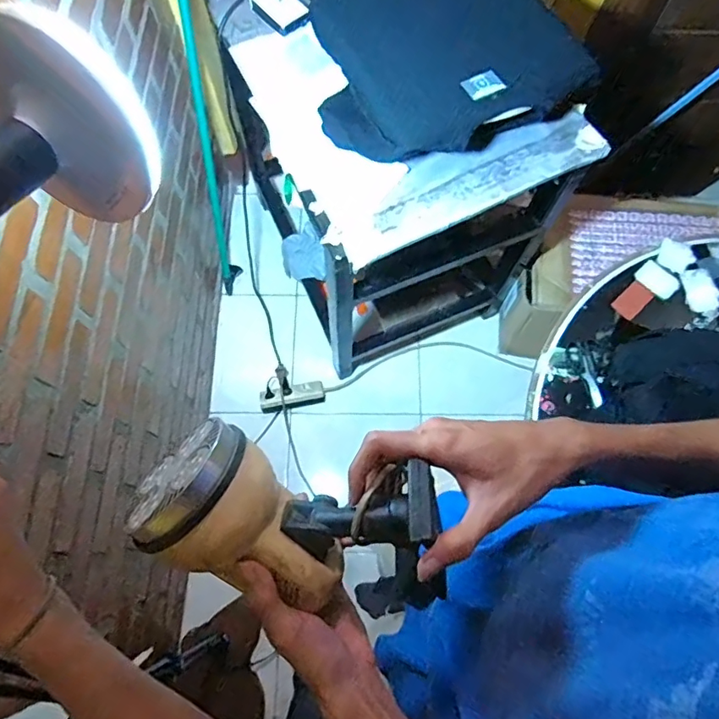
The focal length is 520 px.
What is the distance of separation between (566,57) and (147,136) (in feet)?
2.832

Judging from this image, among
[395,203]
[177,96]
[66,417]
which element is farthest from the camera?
[177,96]

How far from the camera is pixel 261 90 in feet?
3.365

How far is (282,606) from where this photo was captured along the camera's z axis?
14.31 inches

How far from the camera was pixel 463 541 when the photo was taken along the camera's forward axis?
1.054 ft

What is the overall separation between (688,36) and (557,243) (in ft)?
2.135

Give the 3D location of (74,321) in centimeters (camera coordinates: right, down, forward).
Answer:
(-47.6, -6.4, 85.9)

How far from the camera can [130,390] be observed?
1053 mm

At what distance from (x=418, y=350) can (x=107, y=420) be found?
926 millimetres

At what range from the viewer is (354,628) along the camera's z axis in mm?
408

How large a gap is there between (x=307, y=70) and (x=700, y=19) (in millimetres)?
1046

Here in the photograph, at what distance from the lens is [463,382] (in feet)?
5.290

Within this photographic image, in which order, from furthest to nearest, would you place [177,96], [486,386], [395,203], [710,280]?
[486,386] → [177,96] → [710,280] → [395,203]

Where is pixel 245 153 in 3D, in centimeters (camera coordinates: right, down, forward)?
(-33.3, -60.3, 150.8)

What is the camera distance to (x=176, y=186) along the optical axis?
50.60 inches

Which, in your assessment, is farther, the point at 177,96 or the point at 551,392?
the point at 177,96

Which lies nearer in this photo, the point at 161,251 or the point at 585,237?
the point at 161,251

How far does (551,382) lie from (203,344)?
37.84 inches

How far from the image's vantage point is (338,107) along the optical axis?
3.090 feet

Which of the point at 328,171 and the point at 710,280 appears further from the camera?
the point at 710,280

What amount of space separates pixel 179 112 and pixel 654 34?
4.201ft

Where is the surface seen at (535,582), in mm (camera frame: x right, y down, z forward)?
(133, 168, 387)

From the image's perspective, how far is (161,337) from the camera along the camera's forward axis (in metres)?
1.208
